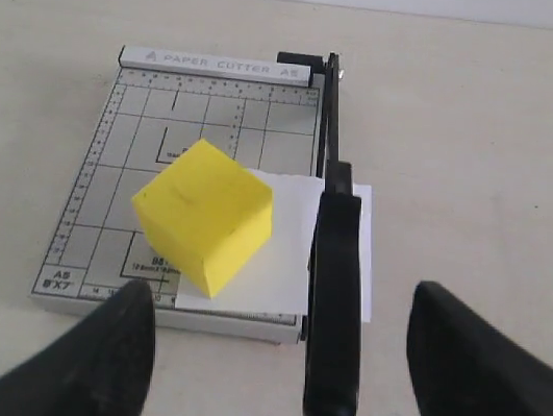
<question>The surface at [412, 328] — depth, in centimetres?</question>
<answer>11.7 centimetres</answer>
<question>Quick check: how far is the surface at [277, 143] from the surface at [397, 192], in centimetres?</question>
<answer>10.9 centimetres</answer>
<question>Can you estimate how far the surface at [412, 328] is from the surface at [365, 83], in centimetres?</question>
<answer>39.9 centimetres</answer>
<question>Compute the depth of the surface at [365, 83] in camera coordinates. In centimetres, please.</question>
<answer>48.5 centimetres</answer>
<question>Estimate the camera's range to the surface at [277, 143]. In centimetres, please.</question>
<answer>40.2 centimetres</answer>
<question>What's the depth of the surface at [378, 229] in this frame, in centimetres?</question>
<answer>40.8 centimetres</answer>
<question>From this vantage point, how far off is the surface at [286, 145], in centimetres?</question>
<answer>40.1 centimetres</answer>
